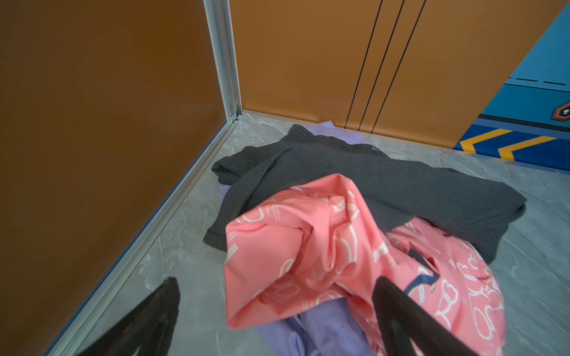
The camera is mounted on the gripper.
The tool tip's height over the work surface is 21.4 centimetres.
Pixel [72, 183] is 11.9 centimetres above the work surface.
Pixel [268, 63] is 12.1 centimetres above the work surface.
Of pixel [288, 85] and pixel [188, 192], pixel [288, 85] is higher.
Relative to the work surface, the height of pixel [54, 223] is 9.6 centimetres.
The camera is 31.7 centimetres above the work surface.
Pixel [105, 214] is 5.0 centimetres above the work surface.
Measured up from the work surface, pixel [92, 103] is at 18.3 centimetres.
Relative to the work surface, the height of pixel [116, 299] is 0.0 centimetres.
